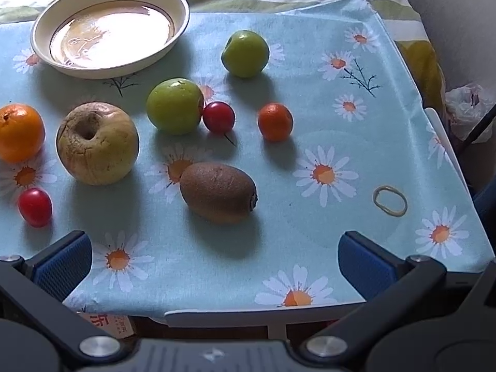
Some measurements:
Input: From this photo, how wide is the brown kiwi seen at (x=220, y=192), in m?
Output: 0.061
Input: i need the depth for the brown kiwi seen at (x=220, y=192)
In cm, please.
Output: 30.5
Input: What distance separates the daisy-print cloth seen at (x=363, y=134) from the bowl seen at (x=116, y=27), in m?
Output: 0.330
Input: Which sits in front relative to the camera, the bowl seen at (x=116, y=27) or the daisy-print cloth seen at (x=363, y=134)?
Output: daisy-print cloth
